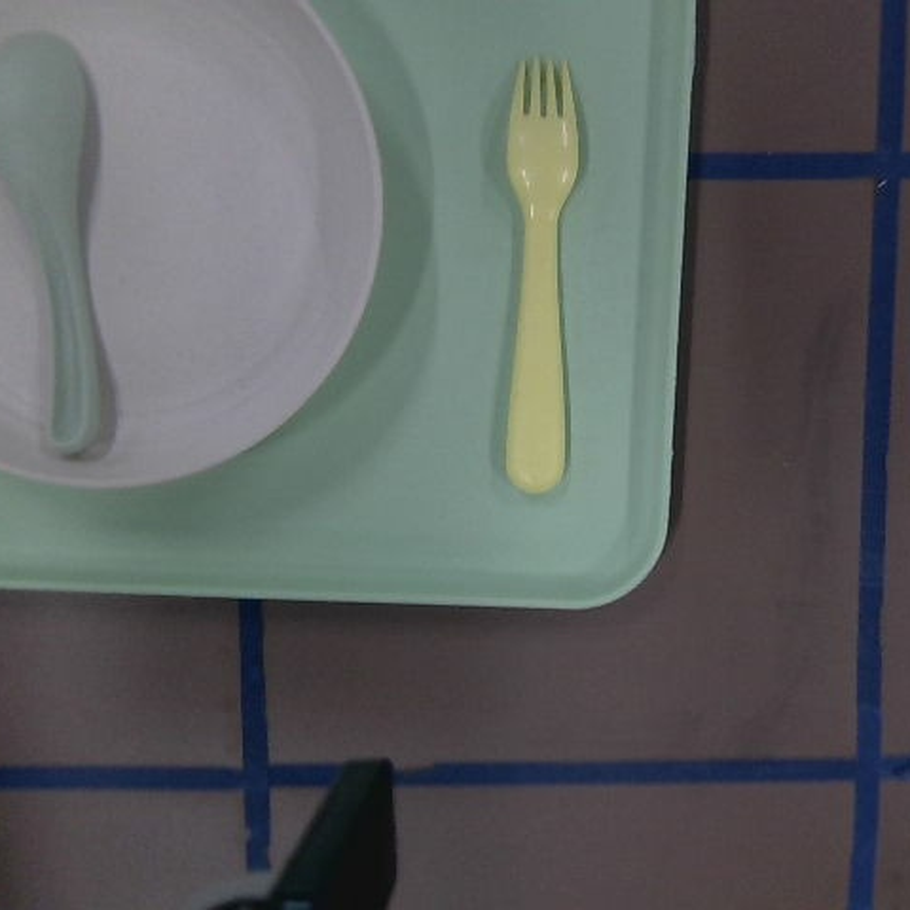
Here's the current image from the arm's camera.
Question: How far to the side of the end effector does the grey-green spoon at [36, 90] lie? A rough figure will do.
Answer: 21 centimeters to the left

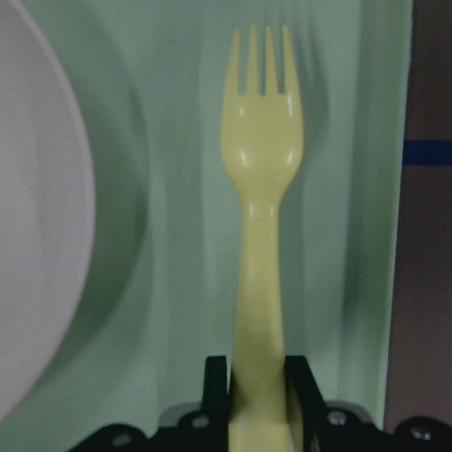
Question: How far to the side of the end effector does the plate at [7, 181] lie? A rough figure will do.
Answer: 10 centimeters to the left

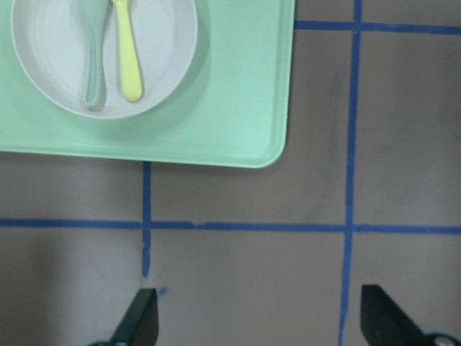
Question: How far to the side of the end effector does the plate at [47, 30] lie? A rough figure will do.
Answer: 23 centimeters to the left

